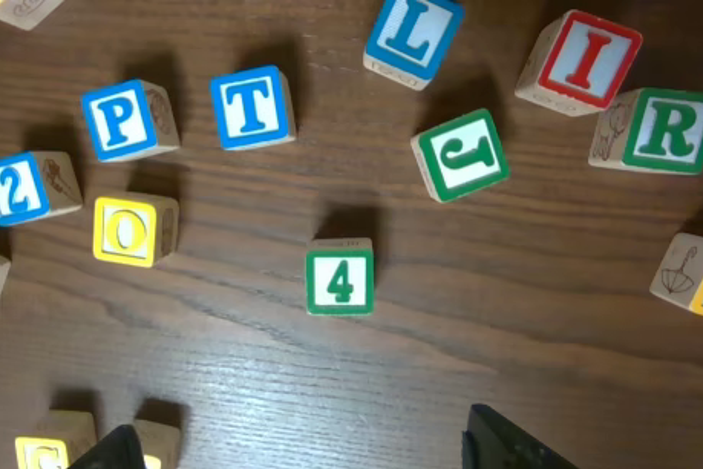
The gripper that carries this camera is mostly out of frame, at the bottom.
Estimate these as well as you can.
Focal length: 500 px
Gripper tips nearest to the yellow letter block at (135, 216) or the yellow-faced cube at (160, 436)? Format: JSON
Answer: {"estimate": "yellow letter block"}
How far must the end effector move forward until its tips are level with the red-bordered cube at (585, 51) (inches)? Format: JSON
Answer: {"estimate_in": 5.3}
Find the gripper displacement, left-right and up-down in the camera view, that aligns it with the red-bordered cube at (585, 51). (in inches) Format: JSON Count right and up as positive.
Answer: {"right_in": 4.4, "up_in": 2.8}
